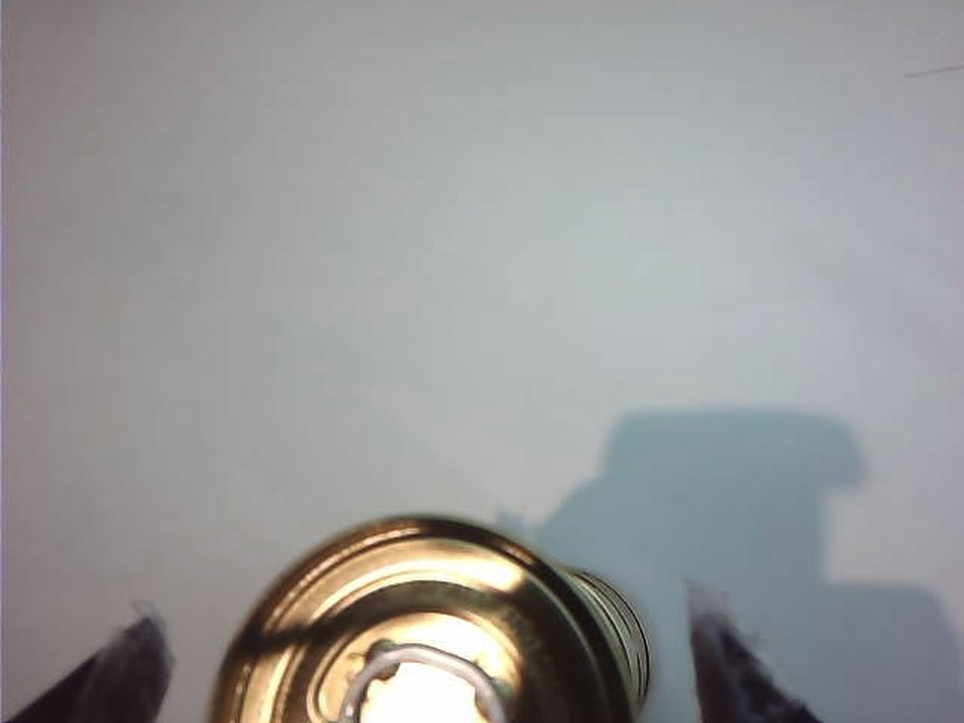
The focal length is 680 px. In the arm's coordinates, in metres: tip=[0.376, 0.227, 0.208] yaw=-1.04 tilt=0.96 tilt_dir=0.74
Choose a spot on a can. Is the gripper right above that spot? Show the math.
Can: pixel (413, 618)
Where the gripper would land: (426, 625)
Error right in the picture ≈ -0.001 m
Error up in the picture ≈ 0.001 m
Picture right, in the arm's axes = (cos(yaw), sin(yaw)) = (cos(-1.04), sin(-1.04)) = (0.506, -0.862)
Picture up, in the arm's axes = (-sin(yaw), cos(yaw)) = (0.862, 0.506)
Move = error right × picture right + error up × picture up = -0.001 × (0.506, -0.862) + 0.001 × (0.862, 0.506) = (0.000, 0.001) m
New position = tip + move = (0.376, 0.227) + (0.000, 0.001) = (0.376, 0.228) m
Distance to move = √(0.000² + 0.001²) = 0.001 m
Lined up (within 0.02 m)? 0.001 < 0.02, so yes
